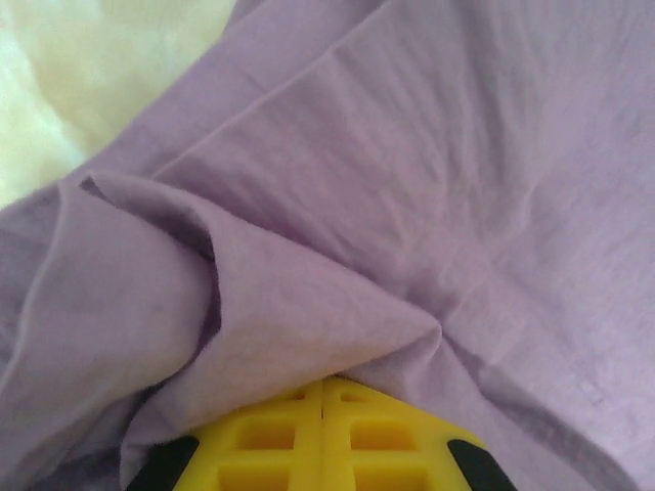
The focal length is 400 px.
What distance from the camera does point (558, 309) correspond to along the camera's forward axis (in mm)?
116

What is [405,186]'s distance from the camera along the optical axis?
9.8 cm

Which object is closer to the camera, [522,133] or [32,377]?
[32,377]

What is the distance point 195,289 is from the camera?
0.070 m

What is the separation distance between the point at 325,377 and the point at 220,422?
0.025 metres

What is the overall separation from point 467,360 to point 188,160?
0.282 feet

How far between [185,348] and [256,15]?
0.240 feet

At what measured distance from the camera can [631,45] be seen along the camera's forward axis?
11.4cm

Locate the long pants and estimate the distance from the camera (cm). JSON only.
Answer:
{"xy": [440, 174], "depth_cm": 10.1}

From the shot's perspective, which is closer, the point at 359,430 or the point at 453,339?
the point at 359,430

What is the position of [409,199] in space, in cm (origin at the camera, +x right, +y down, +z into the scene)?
(2.2, -1.2, 9.8)

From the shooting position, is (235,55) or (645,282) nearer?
(235,55)

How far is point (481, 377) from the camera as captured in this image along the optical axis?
109 millimetres

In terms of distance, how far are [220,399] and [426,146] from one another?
0.239 feet

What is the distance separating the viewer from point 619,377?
0.394ft

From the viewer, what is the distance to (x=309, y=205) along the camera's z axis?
0.091 meters

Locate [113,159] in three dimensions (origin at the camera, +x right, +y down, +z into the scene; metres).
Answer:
(-0.044, -0.019, 0.084)

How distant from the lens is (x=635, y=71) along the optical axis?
0.115 m
